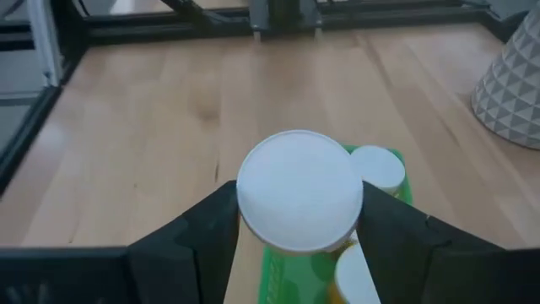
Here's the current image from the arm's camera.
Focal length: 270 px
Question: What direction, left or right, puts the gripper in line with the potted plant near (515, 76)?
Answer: right

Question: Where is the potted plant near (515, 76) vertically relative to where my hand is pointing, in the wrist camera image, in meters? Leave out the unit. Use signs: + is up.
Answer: 0.028

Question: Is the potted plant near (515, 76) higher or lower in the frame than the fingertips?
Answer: higher

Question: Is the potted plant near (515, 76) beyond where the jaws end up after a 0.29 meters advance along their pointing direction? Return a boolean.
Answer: false

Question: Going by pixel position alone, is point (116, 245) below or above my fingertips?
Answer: below

